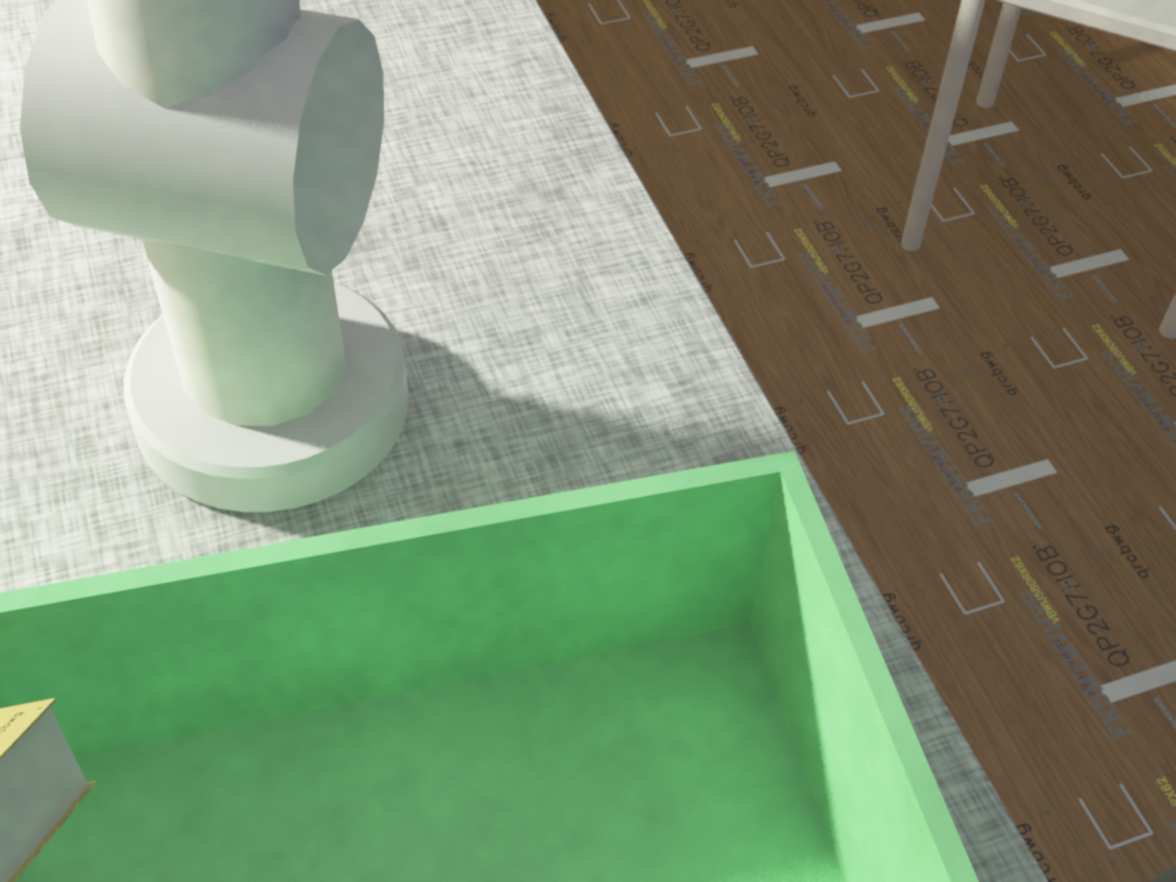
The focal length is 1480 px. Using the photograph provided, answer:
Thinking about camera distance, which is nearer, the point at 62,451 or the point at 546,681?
the point at 546,681

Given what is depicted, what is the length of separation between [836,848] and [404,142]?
523 mm

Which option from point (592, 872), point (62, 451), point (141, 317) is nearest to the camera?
point (592, 872)

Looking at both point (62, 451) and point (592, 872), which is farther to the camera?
point (62, 451)

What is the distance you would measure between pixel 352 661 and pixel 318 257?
177 mm

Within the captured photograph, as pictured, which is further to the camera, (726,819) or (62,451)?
(62,451)

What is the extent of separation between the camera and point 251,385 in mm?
714

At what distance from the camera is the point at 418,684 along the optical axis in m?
0.68

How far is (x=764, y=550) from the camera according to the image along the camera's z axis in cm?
66.1

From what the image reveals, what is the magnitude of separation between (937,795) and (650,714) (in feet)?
0.58

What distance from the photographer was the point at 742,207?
221.5 centimetres

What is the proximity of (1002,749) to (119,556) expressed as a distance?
46.63 inches

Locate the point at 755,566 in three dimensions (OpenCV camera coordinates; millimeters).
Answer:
(76, 57, 669)

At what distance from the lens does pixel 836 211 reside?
87.17 inches

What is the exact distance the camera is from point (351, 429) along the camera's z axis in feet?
2.42

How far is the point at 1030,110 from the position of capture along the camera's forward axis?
2.38 m

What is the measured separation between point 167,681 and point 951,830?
326 millimetres

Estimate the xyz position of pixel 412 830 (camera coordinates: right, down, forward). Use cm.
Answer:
(-7.6, 16.8, 63.6)

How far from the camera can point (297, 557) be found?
584 millimetres

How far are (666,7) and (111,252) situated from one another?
1839 millimetres

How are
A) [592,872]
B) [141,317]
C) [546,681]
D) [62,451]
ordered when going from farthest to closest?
[141,317], [62,451], [546,681], [592,872]

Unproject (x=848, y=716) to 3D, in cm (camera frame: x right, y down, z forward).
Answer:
(10.3, 10.9, 58.4)

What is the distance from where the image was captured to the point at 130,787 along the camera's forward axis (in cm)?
64.6
